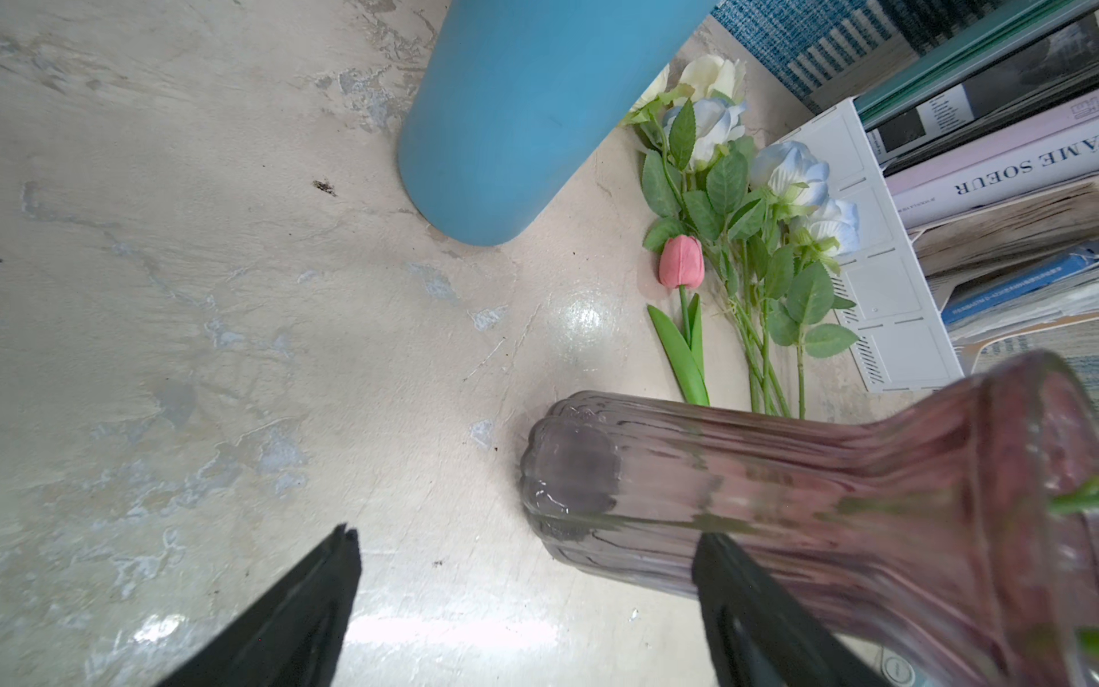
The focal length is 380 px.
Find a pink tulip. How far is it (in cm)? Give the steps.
Location: (681, 259)
Edge pixels: (681, 235), (681, 284)
Apparent size = 284 - 235 = 49 px
True size ≈ 4.0 cm
Distance = focal length × true size / apparent size = 380 × 4.0 / 49 = 31.0 cm
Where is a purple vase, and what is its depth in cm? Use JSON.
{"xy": [864, 502], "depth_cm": 10.5}
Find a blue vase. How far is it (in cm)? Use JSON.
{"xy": [540, 70], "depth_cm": 14.1}
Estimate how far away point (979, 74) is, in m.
0.367
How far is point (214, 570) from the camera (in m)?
0.172
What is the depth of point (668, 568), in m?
0.162
